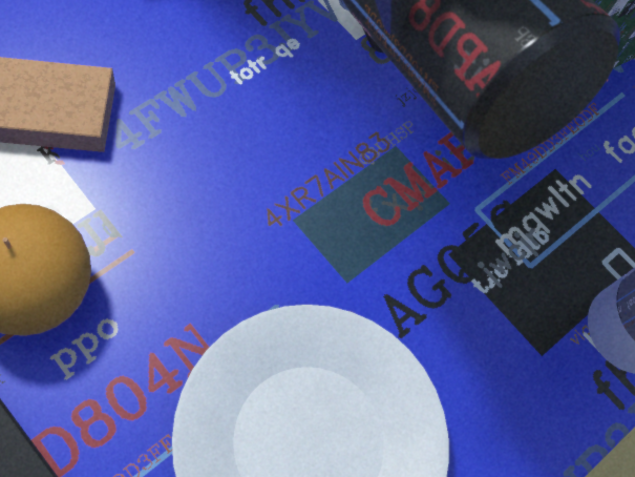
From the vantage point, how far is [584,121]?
22.94 inches

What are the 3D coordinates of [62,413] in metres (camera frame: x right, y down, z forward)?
(-0.148, 0.101, 0.459)

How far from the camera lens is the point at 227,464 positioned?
0.45 m

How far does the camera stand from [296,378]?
18.91 inches

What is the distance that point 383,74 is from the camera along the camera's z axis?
1.894ft

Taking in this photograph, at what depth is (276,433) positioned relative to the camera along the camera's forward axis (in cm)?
46.7

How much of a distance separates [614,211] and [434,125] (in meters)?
0.14

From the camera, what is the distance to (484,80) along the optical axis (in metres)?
0.30

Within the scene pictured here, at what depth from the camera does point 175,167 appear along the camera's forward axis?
52.8 centimetres

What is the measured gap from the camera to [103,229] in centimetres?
50.5

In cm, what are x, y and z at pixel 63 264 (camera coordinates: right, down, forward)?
(-13.9, 1.4, 43.1)
